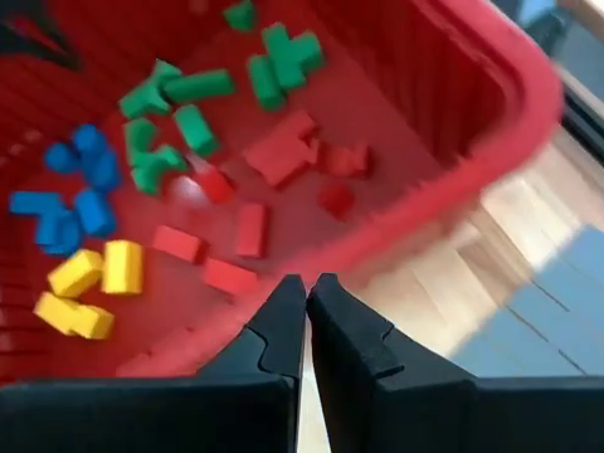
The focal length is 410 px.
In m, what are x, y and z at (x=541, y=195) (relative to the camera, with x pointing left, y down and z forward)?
(-0.226, -0.029, 0.403)

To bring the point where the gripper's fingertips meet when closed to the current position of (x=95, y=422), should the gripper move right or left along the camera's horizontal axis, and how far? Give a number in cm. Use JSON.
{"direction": "left", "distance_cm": 2.1}

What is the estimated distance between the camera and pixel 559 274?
14.95 inches

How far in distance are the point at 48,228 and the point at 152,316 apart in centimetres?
20.3

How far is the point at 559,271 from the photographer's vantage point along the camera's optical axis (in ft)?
1.25

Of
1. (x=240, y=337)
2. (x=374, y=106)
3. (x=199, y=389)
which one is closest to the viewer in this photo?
(x=199, y=389)

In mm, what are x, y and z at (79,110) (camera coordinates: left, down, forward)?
(302, -158, 535)

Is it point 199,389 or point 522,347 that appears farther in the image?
point 522,347

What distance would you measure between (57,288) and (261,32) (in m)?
0.42

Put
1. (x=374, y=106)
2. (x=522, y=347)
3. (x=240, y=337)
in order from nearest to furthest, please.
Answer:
(x=240, y=337) → (x=522, y=347) → (x=374, y=106)

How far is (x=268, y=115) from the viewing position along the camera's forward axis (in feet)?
1.66

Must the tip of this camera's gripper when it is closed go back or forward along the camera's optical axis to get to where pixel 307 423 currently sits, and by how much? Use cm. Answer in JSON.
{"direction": "forward", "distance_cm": 28.8}

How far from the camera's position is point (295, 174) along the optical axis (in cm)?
46.7

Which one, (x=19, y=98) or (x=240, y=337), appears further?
(x=19, y=98)

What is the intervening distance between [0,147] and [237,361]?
0.61 meters

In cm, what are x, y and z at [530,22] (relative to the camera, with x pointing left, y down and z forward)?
(-23.6, -21.2, 43.9)

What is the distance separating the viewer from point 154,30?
505mm

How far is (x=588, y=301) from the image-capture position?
1.209 feet

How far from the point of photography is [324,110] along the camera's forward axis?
489 mm

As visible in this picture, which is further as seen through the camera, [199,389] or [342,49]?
[342,49]

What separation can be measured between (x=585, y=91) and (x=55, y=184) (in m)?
0.65

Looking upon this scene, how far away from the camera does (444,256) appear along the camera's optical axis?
16.16 inches

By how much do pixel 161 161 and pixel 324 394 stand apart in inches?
18.79

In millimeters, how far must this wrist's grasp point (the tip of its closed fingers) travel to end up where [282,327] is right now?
36

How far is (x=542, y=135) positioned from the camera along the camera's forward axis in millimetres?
227

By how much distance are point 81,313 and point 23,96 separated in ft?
0.91

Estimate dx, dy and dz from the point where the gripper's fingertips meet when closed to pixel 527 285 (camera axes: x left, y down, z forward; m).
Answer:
(-0.201, 0.035, 0.275)
